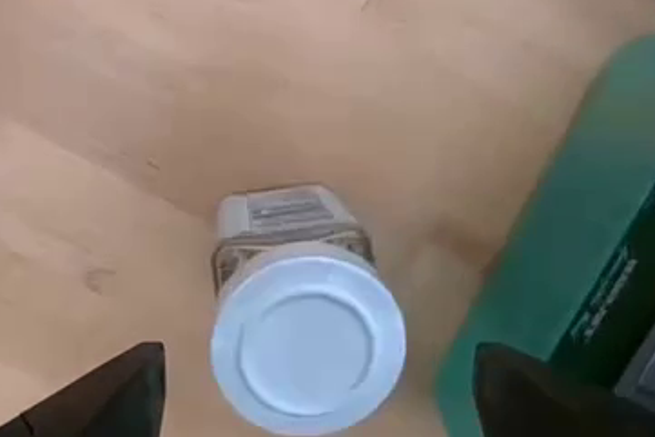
To come in line with the gripper, the teal bin located at (x=625, y=278) has to travel across the image to the left.
To place the teal bin located at (x=625, y=278) at the white-lidded jar, the robot would have to move it horizontally to the left in the image.
